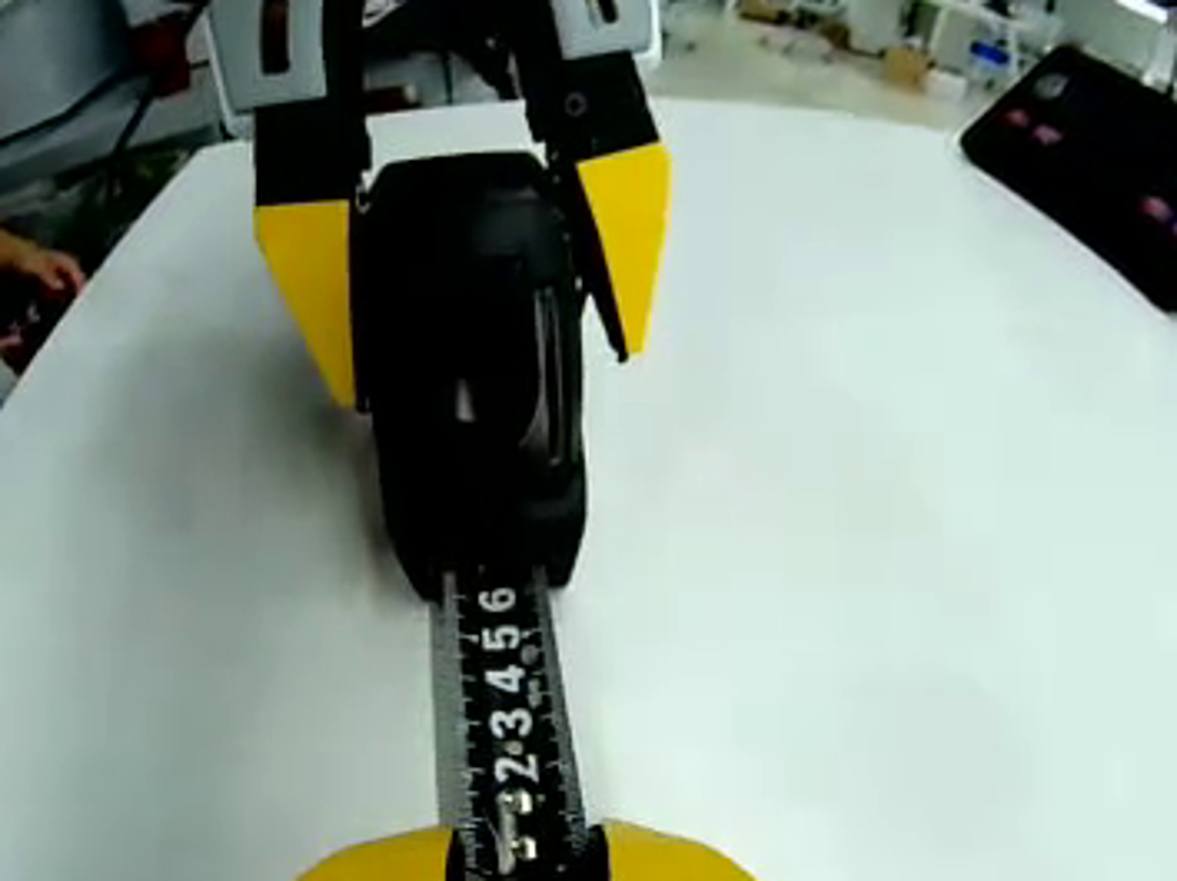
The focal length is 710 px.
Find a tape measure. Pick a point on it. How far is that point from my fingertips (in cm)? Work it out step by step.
Where the fingertips would meet: at (545, 802), depth ≈ 12.5 cm
Tape measure: at (507, 762), depth ≈ 12.7 cm
Ahead = object depth - fingertip depth = 12.7 - 12.5 = 0.2 cm
Right of the fingertips ≈ -0.7 cm
Down from the fingertips ≈ -0.8 cm
Distance = √(ahead² + right² + down²) = √(0.2² + (-0.7)² + (-0.8)²) = 1.1 cm
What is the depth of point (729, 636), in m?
0.159
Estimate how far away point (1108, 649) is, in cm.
13.9
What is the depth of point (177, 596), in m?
0.175
